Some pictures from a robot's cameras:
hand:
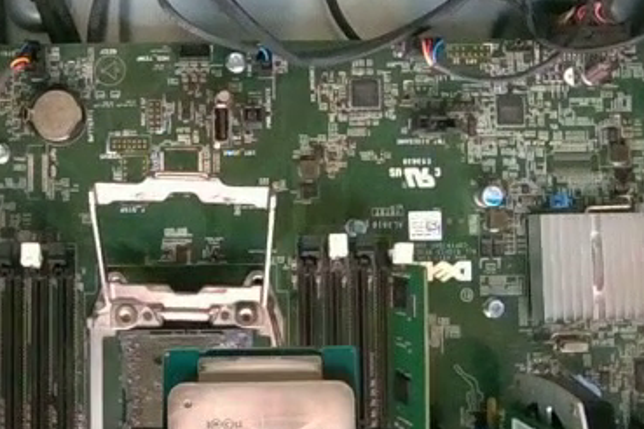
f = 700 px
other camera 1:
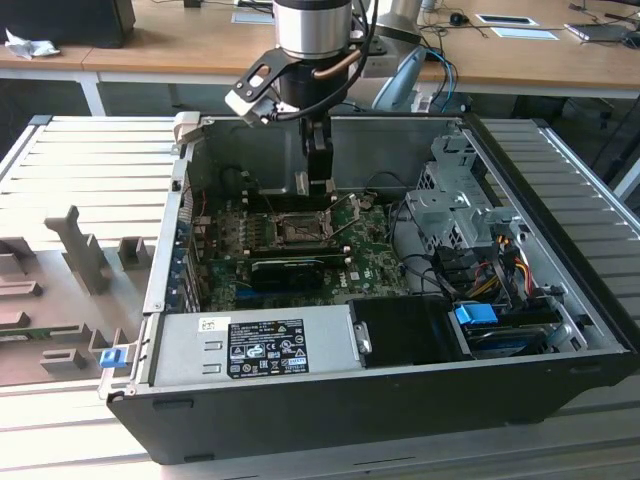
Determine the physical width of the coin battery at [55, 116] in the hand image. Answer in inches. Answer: 0.9 inches
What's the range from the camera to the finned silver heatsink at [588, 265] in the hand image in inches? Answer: 10.3 inches
